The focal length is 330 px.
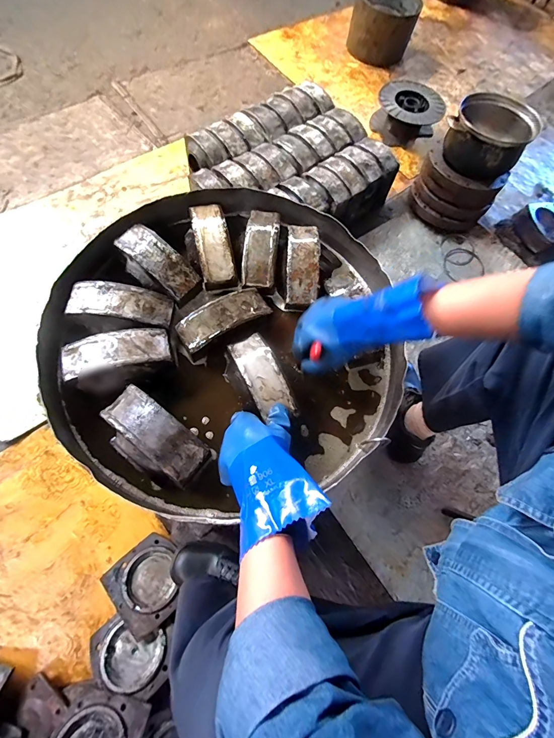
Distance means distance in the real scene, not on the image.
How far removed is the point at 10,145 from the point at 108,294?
3.776 ft

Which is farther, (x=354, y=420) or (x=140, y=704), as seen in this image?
(x=140, y=704)

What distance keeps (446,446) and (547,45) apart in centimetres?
198.5

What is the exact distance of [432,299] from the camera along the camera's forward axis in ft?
1.307

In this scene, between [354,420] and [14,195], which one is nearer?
[354,420]

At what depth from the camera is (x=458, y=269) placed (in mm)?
1089

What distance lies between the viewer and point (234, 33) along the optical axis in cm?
147.2

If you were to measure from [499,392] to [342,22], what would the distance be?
6.036 ft

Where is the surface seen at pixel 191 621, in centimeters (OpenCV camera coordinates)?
(-11.4, 33.9, 44.9)

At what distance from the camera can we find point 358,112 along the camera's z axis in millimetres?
1337

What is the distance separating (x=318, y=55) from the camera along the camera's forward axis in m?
1.413

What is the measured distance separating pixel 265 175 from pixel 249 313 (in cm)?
62.0

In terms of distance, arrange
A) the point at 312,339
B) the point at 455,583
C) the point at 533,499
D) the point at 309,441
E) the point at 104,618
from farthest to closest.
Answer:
the point at 104,618 > the point at 309,441 > the point at 312,339 > the point at 455,583 > the point at 533,499

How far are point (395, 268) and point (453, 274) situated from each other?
0.197 meters

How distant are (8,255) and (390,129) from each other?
1.391 metres

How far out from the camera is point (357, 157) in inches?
39.06

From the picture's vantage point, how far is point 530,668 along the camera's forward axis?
205 millimetres

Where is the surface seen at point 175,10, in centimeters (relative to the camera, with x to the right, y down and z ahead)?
(-45.9, -162.3, 151.3)

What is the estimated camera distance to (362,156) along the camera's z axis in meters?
0.991

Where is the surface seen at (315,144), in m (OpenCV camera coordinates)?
(0.116, -0.682, 1.016)

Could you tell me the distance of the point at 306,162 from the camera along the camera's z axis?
39.51 inches

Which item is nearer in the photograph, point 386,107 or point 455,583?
point 455,583

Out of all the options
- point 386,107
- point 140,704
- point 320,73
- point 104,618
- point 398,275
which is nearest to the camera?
point 140,704
